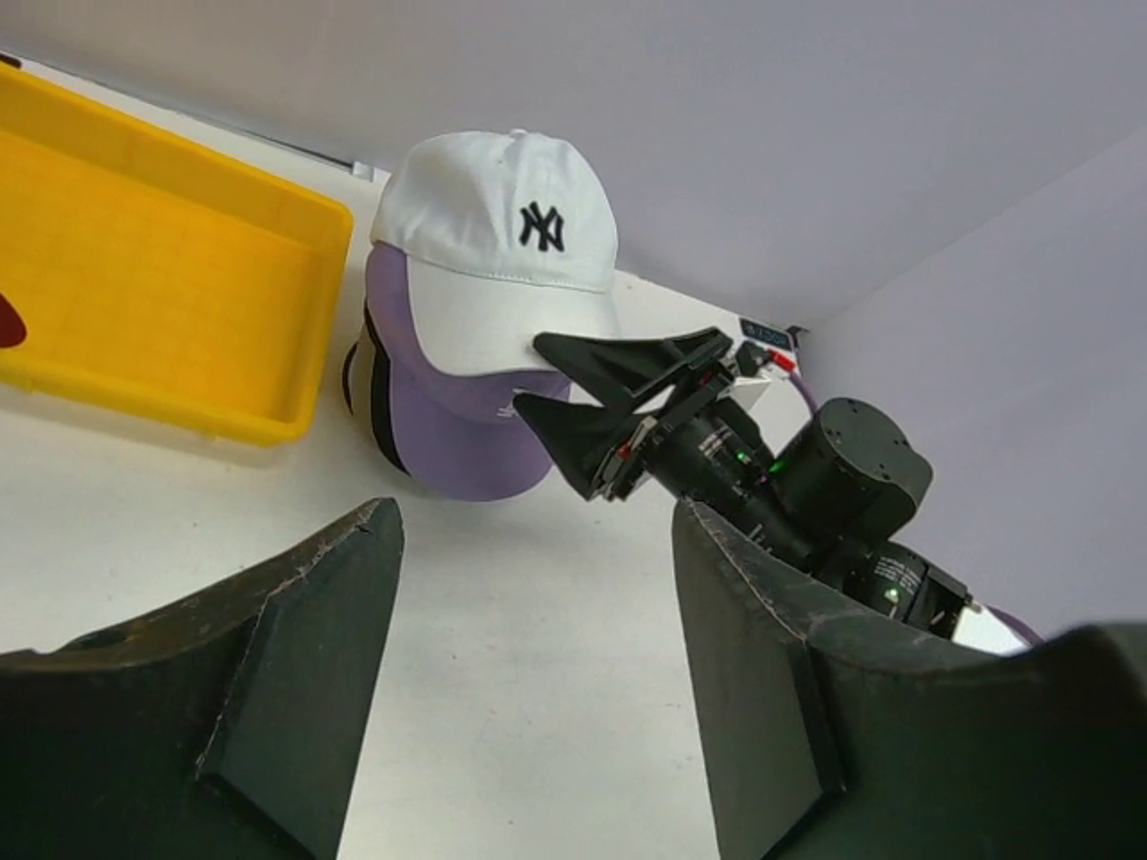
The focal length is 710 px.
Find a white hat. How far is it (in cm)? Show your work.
Position in the image: (504, 224)
Endpoints: (484, 134), (507, 369)
Apparent span = √((507 − 484)² + (369 − 134)²) = 236 px
Real span ≈ 17.0 cm
Distance from the camera = focal length × real span ÷ apparent span = 710 × 17.0 ÷ 236 = 51.1 cm
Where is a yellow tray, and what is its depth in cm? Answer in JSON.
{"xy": [172, 273], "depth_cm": 60.1}
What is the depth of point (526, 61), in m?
0.680
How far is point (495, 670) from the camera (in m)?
0.620
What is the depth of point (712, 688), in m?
0.110
